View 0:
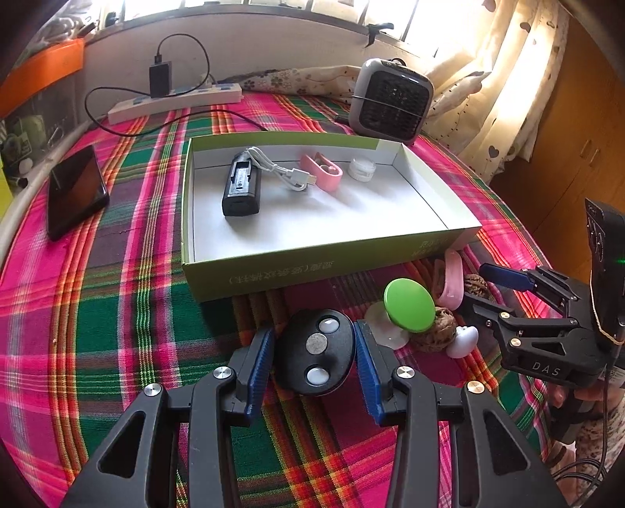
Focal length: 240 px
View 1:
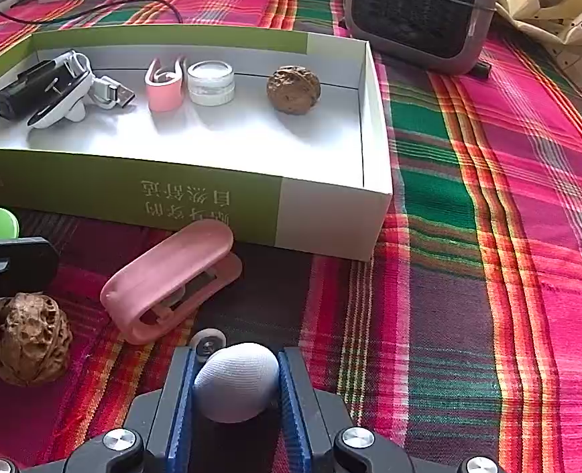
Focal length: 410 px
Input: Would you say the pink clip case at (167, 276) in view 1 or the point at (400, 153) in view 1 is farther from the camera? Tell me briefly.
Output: The point at (400, 153) in view 1, it's more distant.
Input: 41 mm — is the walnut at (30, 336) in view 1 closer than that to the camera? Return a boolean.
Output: false
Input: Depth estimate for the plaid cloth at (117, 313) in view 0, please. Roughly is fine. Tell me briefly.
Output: I'd say 109 mm.
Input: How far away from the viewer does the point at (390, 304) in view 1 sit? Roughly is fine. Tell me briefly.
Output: The point at (390, 304) in view 1 sits about 150 mm away.
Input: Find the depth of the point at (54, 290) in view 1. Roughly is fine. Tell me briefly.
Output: About 138 mm.
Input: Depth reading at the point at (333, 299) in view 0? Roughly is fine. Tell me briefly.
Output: About 149 mm from the camera.
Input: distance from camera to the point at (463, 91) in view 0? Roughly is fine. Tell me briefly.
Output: That's 398 mm.
